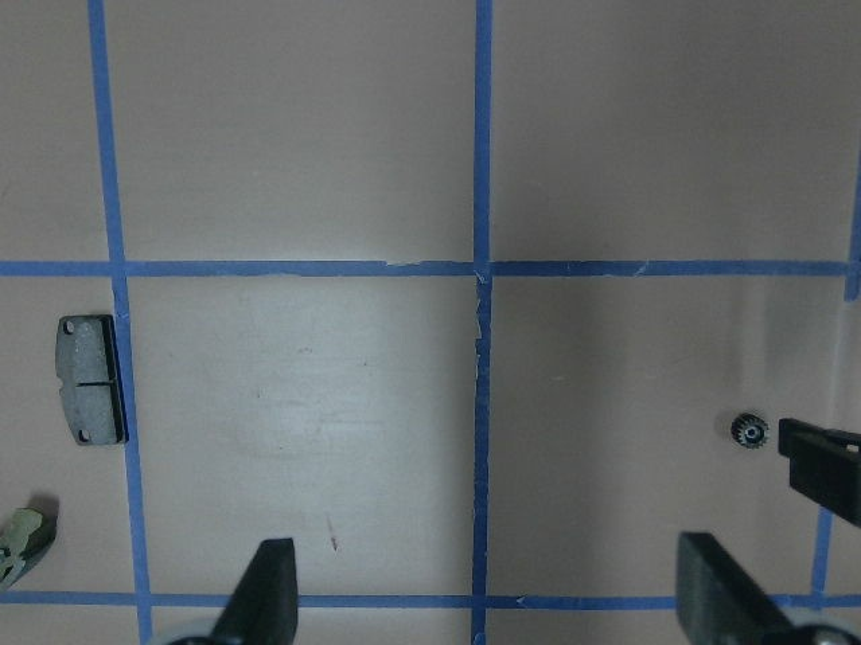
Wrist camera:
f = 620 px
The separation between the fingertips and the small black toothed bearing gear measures 325 millimeters.
